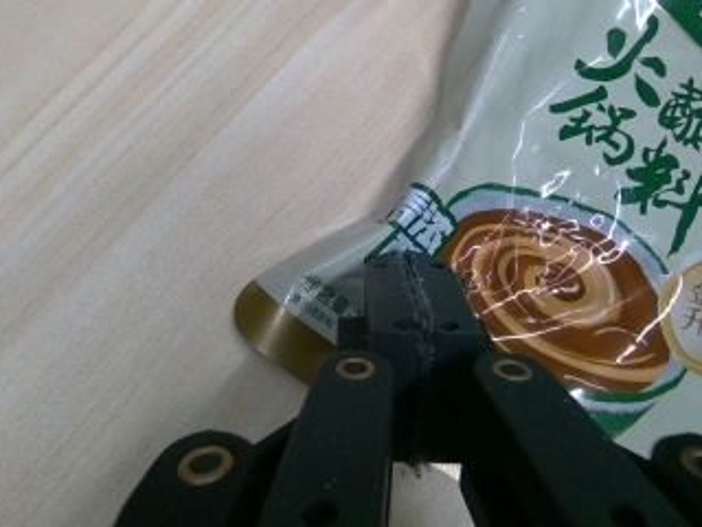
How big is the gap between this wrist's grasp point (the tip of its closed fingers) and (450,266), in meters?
0.016

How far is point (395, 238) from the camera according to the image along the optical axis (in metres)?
0.115

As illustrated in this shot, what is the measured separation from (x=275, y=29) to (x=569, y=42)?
0.082 m

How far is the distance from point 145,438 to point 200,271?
0.038 m

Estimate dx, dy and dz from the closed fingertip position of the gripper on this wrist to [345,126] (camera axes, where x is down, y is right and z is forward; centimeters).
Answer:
(-4.4, -1.4, 1.4)

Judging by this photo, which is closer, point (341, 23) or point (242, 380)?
point (242, 380)

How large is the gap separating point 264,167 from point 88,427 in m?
0.071

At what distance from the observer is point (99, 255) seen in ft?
0.364

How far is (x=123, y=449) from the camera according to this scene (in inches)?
3.97

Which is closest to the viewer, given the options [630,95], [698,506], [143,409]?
[698,506]

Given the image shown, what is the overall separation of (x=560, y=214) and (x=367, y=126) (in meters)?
0.056

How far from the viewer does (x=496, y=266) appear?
117 mm

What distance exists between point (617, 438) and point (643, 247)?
1.97 inches

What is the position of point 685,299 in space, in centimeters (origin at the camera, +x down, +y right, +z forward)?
(1.0, 8.9, 12.3)

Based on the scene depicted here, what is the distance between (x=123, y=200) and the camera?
0.377ft

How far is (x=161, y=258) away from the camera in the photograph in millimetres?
112

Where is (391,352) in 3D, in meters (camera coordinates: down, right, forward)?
(0.014, 0.007, 0.077)

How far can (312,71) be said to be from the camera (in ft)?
0.428

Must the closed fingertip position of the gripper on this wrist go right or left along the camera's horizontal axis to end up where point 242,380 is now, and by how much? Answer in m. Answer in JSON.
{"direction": "left", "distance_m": 0.037}

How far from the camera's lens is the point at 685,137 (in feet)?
0.426

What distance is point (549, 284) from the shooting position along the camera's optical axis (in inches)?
4.63

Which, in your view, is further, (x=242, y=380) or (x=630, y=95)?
(x=630, y=95)

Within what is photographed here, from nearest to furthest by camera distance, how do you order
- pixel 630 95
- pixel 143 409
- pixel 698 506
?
pixel 698 506, pixel 143 409, pixel 630 95

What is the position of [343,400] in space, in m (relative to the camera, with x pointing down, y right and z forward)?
(0.019, -0.001, 0.064)

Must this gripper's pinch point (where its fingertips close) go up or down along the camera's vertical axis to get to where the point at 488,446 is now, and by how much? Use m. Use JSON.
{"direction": "down", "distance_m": 0.019}

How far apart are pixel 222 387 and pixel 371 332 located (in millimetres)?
46

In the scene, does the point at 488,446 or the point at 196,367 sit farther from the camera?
the point at 196,367
